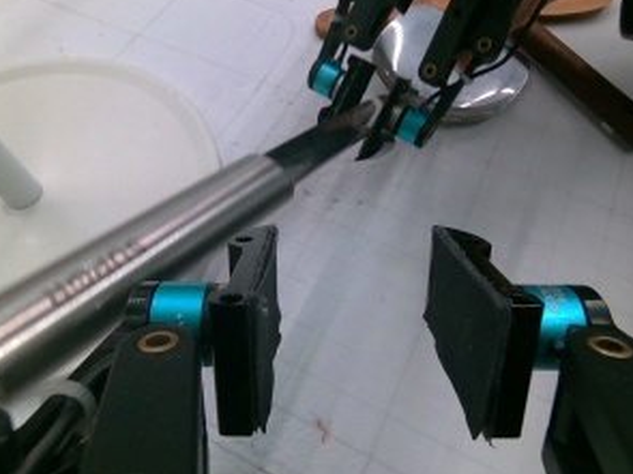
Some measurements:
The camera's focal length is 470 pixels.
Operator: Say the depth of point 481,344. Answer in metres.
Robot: 0.079 metres
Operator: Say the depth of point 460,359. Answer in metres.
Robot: 0.088 metres
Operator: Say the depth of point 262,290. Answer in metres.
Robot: 0.083 metres
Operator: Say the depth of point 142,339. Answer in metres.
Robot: 0.069 metres
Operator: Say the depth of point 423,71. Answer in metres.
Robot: 0.191 metres
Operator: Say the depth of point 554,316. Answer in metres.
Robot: 0.076 metres
